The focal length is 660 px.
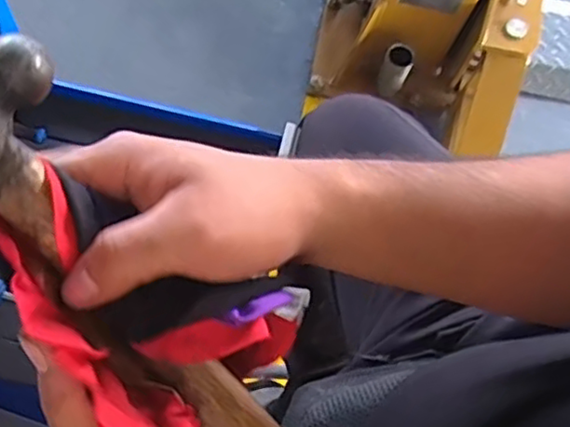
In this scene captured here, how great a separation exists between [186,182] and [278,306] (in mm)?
67

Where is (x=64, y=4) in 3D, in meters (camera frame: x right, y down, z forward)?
(-0.547, -0.520, 1.607)

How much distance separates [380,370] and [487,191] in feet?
0.749

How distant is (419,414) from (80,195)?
0.259 meters

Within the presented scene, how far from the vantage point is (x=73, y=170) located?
26.4 centimetres

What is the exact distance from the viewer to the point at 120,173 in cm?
26.4

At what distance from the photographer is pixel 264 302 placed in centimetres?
27.9

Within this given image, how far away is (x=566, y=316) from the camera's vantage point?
36.3 cm

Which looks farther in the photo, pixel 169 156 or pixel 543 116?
pixel 543 116

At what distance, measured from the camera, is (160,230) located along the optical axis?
0.241 metres

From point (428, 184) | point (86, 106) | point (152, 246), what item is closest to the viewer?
point (152, 246)

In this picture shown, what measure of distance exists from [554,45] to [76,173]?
1.633 meters

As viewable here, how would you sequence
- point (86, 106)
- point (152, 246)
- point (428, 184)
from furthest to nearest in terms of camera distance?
point (86, 106) → point (428, 184) → point (152, 246)

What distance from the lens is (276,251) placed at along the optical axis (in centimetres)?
27.1

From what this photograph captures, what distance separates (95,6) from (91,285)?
4.962ft

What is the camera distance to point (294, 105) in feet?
5.252

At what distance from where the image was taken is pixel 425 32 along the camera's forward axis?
145.1 centimetres

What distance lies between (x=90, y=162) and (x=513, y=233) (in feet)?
0.654

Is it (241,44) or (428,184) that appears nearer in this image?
(428,184)

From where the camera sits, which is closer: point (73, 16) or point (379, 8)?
point (379, 8)

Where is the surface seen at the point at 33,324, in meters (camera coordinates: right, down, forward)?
(-0.093, 0.041, 0.234)

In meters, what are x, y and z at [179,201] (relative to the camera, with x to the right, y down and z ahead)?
(-0.040, -0.005, 0.246)

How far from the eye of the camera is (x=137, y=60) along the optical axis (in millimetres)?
1609
